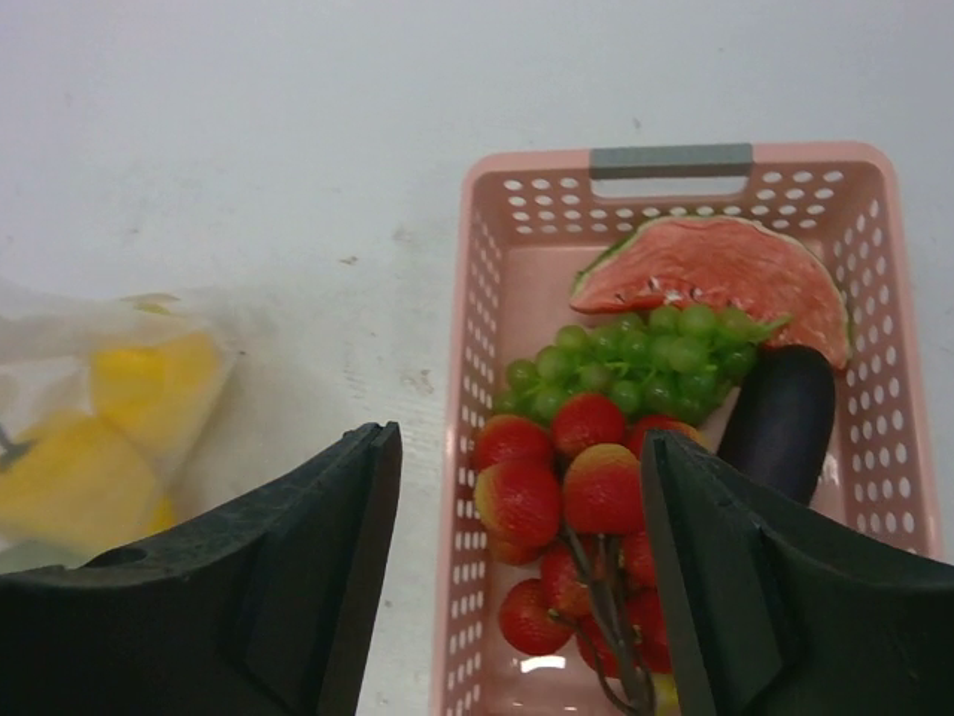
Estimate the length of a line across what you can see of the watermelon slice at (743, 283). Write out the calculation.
True size ≈ 12.7 cm
Opposite edges: (605, 253), (842, 305)
Apparent size = √((842 − 605)² + (305 − 253)²) = 243 px
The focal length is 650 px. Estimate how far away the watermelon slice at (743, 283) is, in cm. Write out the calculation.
Distance from the camera = focal length × true size / apparent size = 650 × 12.7 / 243 = 34.0 cm
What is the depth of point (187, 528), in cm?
8.5
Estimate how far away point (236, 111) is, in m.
0.461
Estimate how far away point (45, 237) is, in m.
0.452
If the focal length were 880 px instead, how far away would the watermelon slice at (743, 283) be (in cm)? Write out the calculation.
Distance from the camera = focal length × true size / apparent size = 880 × 12.7 / 243 = 46.0 cm
